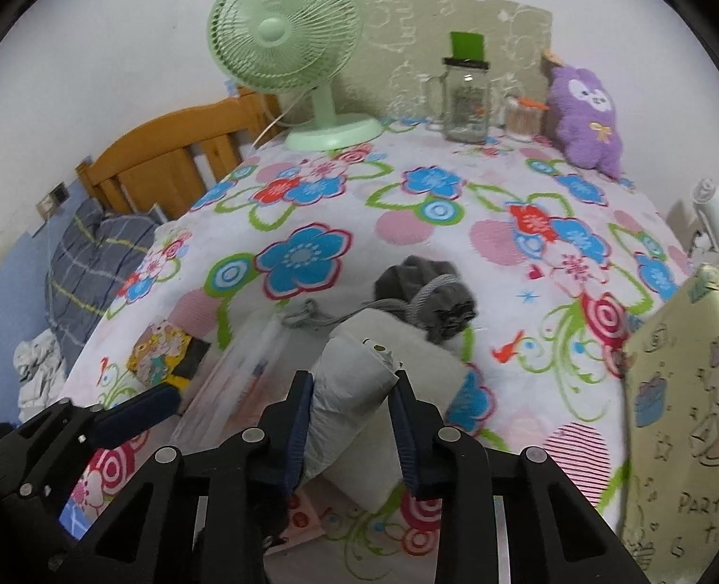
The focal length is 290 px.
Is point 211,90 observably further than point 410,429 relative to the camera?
Yes

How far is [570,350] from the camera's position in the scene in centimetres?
15.5

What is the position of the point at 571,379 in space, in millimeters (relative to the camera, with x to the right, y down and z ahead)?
(134, 53, 142)

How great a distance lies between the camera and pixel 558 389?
5.49 inches

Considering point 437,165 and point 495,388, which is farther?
point 437,165

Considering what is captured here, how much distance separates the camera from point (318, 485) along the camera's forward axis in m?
0.124

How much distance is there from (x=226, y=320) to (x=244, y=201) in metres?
0.191

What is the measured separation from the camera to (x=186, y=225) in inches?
12.52

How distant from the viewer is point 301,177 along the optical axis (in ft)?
1.160

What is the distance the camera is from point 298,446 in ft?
0.253

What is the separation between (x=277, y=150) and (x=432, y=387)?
465 millimetres

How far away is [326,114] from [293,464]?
500 mm

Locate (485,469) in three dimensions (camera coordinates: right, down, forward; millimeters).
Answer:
(33, 45, 60)

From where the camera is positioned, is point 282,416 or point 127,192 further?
point 127,192

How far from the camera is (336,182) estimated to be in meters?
0.332

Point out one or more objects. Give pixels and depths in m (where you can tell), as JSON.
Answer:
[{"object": "grey drawstring pouch", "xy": [428, 284], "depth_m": 0.158}, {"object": "white folded sheet", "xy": [414, 360], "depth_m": 0.141}, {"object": "white crinkled roll", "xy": [352, 379], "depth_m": 0.105}, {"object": "pale yellow gift box", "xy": [684, 407]}]

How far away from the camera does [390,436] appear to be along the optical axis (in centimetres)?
11.9

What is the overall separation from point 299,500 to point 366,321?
0.329ft
